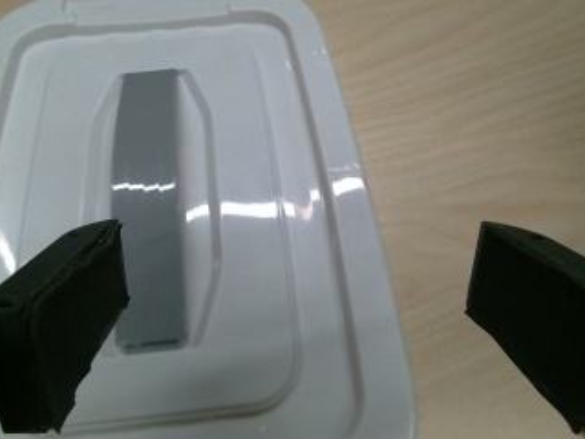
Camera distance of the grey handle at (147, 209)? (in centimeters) approximately 14.7 cm
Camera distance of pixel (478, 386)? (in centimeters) approximately 14.6 cm
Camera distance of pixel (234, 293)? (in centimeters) approximately 15.1 cm
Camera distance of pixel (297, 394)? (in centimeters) approximately 13.9 cm
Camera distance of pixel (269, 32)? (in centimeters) approximately 20.6 cm
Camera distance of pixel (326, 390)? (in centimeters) approximately 14.0 cm
